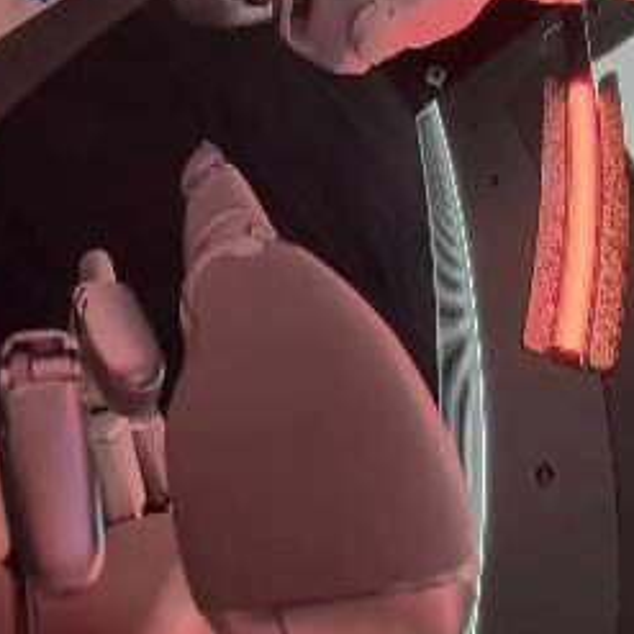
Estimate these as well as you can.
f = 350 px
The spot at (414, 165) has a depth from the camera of 217.5cm.
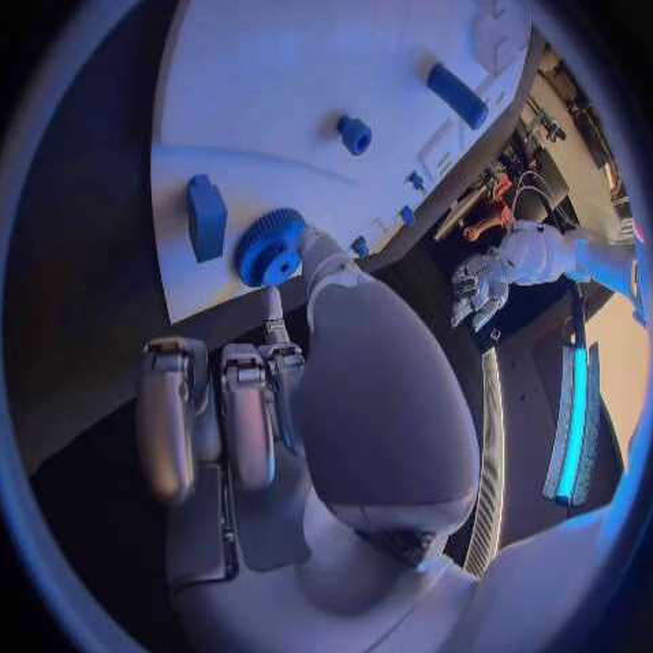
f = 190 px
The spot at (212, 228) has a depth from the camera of 6.0cm.
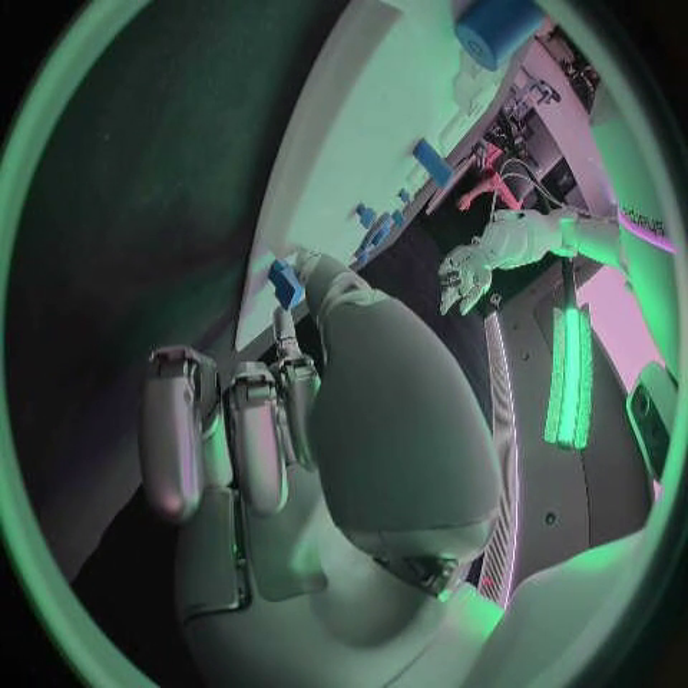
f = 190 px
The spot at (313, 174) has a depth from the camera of 7.0cm.
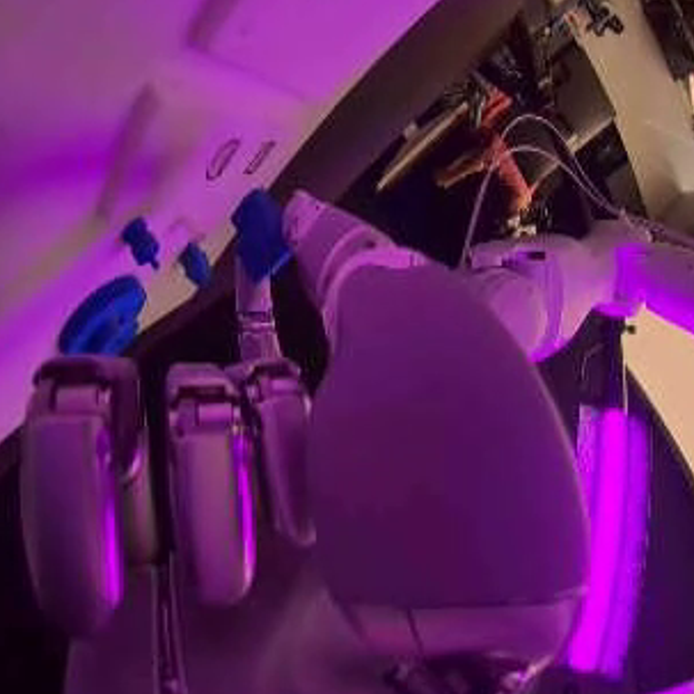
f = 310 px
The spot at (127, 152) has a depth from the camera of 8.1cm.
